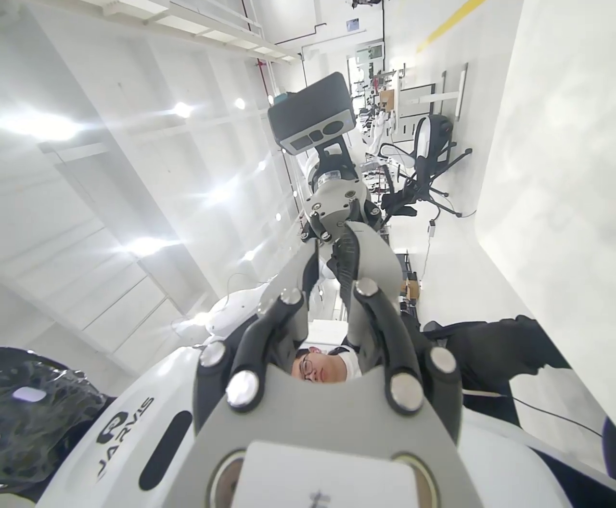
Tell me if the small blue sign located at x=352, y=23 is nearer to the camera than 900 cm. Return JSON.
=> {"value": true}
Could you estimate how far the surface at x=183, y=19 is from the camera? [centimeters] Return JSON.
=> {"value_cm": 382}
In terms of distance from the camera, by what margin does the surface at x=469, y=279 exceed the surface at x=75, y=398? [centimeters] Return JSON.
=> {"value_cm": 181}
Report the depth value at the surface at x=393, y=352. [centimeters] Return JSON.
=> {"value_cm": 7}
In this image, which is closer: the surface at x=400, y=387 or the surface at x=289, y=12? Return JSON.
=> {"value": "surface at x=400, y=387"}
What depth would a depth sensor at the camera report for the surface at x=128, y=171? [centimeters] Return JSON.
=> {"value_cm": 331}
How far are the surface at x=400, y=387 and the surface at x=183, y=19 from each other? [centimeters] Return JSON.
=> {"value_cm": 604}
